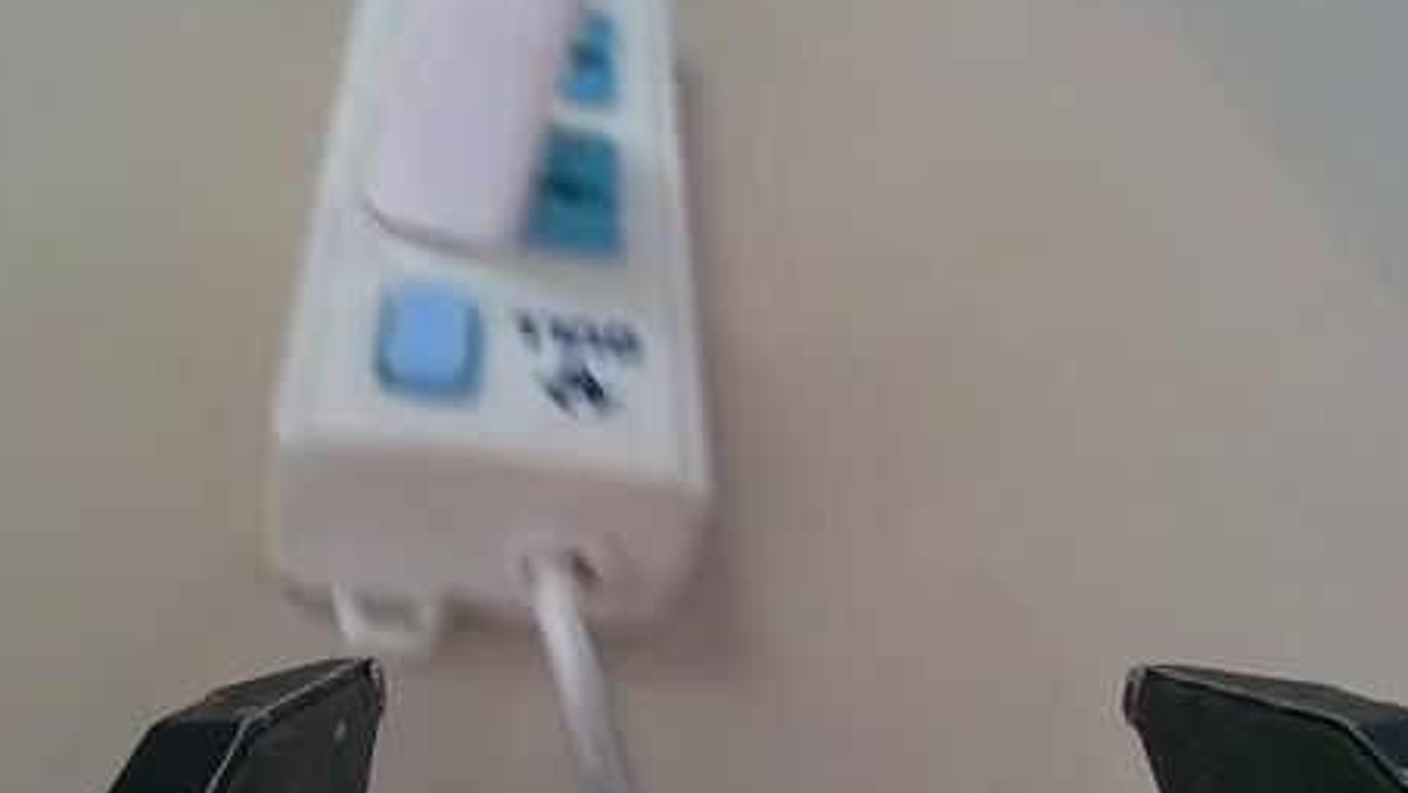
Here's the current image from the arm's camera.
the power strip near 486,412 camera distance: 17 cm
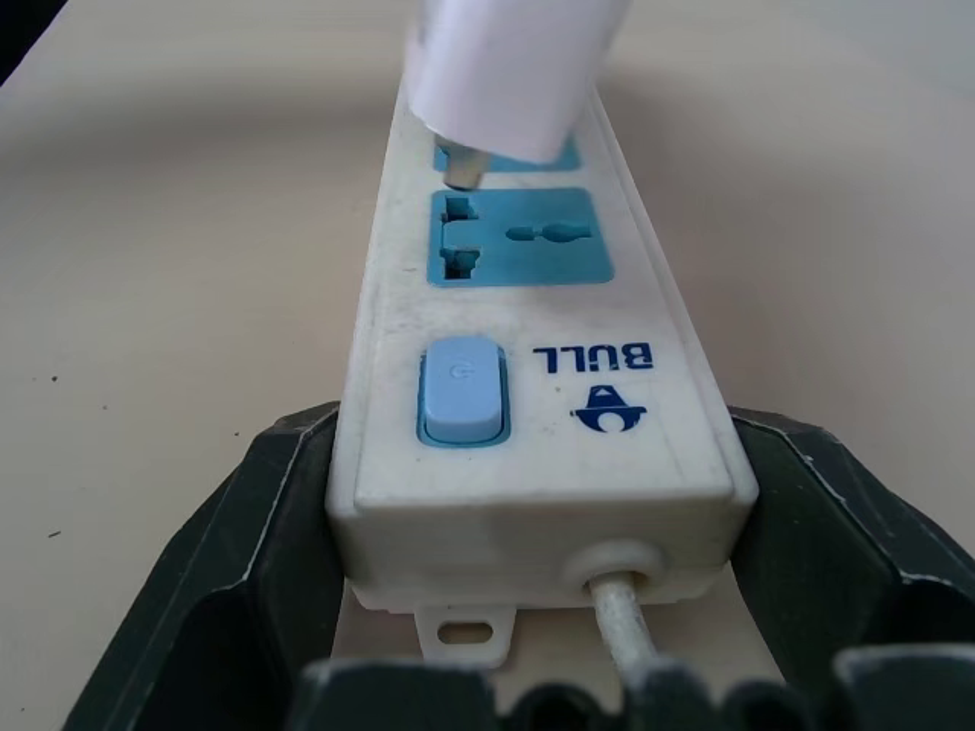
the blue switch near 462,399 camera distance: 8 cm
